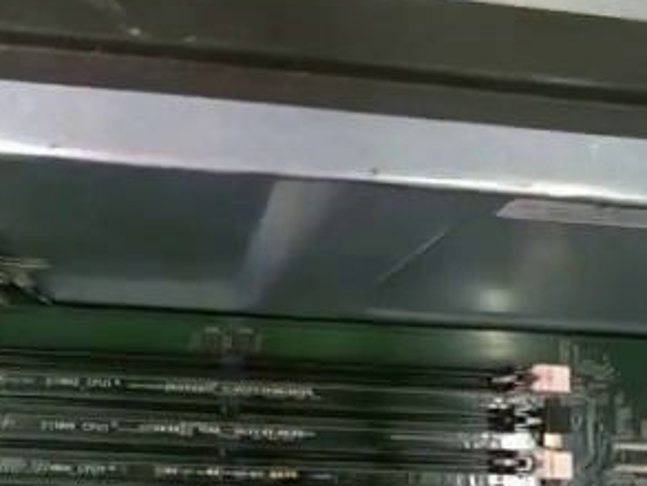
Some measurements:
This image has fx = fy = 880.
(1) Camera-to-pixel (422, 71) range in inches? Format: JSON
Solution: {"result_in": 3.2}
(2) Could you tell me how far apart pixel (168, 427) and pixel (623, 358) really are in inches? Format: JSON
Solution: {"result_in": 4.8}
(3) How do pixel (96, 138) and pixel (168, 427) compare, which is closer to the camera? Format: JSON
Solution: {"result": "pixel (96, 138)"}
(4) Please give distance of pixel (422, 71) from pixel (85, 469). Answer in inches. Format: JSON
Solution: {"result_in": 6.3}
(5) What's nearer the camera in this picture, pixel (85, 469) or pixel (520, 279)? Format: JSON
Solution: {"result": "pixel (520, 279)"}
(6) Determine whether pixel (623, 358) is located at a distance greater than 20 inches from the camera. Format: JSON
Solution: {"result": false}
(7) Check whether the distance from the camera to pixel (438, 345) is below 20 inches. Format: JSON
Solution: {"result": true}
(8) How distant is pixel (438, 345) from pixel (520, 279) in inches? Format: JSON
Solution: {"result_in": 2.2}
